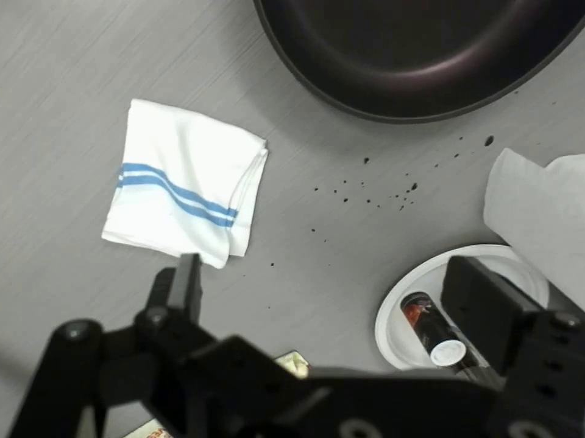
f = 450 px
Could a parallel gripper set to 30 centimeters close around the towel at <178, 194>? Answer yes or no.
Yes
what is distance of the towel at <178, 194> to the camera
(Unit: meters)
Approx. 0.462 meters
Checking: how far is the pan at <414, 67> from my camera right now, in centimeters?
Approx. 43.3 centimeters
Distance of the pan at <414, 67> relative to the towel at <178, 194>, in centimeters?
Approx. 26.3 centimeters
